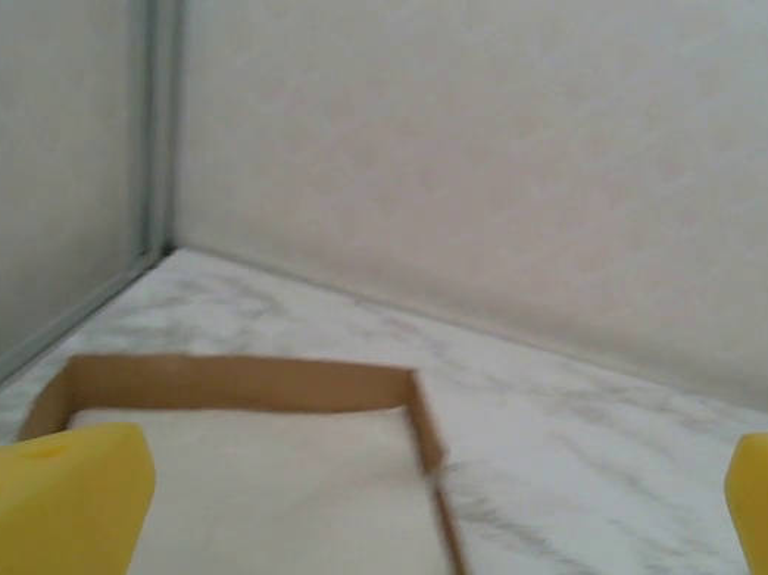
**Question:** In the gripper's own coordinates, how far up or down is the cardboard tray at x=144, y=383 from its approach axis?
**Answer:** 14.4 centimetres down

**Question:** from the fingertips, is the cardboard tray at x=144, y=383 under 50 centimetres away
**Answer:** Yes

